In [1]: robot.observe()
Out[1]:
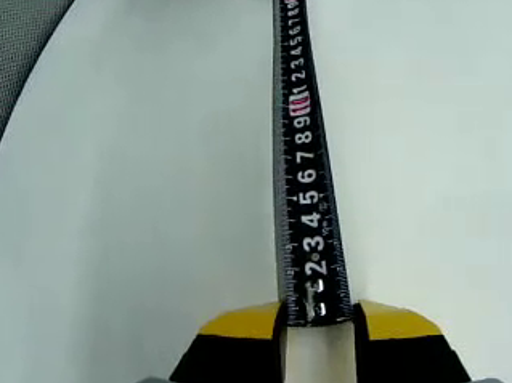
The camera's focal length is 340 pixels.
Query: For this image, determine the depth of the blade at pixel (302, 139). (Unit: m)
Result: 0.15 m.
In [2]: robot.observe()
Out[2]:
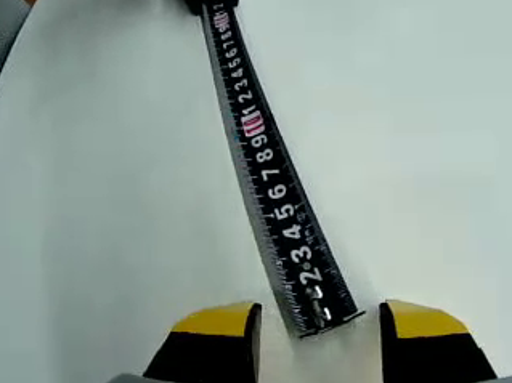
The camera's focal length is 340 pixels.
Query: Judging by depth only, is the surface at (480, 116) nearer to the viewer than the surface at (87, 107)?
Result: Yes.
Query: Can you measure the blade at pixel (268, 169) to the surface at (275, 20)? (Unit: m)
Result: 0.13 m.
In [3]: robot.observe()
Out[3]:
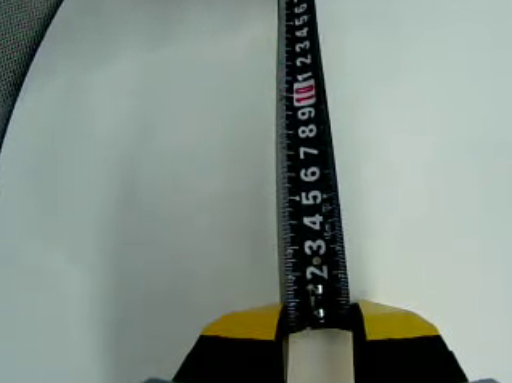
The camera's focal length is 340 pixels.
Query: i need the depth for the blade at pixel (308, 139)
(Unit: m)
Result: 0.14 m.
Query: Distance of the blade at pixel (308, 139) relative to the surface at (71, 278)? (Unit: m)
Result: 0.15 m.
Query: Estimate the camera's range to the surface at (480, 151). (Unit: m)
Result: 0.14 m.
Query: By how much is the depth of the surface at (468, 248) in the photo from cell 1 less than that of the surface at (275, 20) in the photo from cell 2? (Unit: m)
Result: 0.09 m.
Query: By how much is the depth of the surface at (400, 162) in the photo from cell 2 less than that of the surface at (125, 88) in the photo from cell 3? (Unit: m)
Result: 0.03 m.
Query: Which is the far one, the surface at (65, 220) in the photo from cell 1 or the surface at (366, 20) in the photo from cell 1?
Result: The surface at (366, 20) in the photo from cell 1.
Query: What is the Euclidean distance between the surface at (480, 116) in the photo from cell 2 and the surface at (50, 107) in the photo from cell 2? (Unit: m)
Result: 0.29 m.
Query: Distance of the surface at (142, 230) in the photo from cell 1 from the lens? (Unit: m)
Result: 0.16 m.
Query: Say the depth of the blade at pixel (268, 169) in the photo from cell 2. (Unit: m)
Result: 0.15 m.
